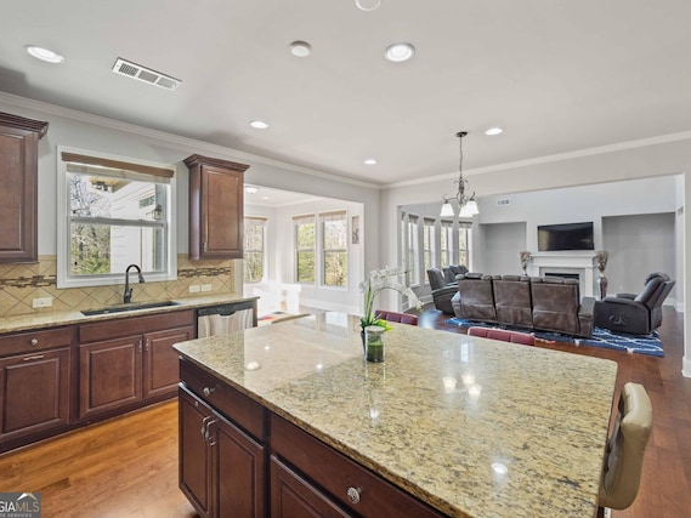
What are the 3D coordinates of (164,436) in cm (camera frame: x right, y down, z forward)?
(-138, 136, 258)

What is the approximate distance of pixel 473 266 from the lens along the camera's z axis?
1053cm

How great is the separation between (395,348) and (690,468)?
2.15 meters

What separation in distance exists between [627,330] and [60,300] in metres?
7.32

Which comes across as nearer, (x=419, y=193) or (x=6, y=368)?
(x=6, y=368)

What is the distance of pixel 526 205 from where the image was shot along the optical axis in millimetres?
9569

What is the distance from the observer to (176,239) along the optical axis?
370 centimetres

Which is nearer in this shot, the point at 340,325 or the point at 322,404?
the point at 322,404

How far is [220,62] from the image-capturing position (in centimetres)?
228

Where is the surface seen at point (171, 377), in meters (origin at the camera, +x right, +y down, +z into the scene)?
(-1.59, 1.10, 3.11)

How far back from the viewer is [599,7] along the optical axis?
1.74 meters

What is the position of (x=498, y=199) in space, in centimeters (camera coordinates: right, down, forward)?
(470, -182, 1013)

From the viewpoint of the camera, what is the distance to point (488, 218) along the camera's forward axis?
10.4m

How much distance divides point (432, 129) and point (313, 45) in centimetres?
181

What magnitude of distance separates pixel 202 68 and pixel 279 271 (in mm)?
6740

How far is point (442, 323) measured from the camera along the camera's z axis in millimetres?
6320

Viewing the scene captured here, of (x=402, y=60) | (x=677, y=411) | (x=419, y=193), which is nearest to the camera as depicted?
(x=402, y=60)

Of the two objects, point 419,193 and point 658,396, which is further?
point 419,193

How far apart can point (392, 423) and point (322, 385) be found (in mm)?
383

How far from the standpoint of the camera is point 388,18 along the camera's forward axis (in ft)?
6.05

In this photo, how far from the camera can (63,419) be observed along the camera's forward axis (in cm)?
256

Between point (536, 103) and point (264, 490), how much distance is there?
337 cm

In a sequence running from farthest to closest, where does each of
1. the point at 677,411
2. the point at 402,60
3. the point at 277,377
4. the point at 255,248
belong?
1. the point at 255,248
2. the point at 677,411
3. the point at 402,60
4. the point at 277,377
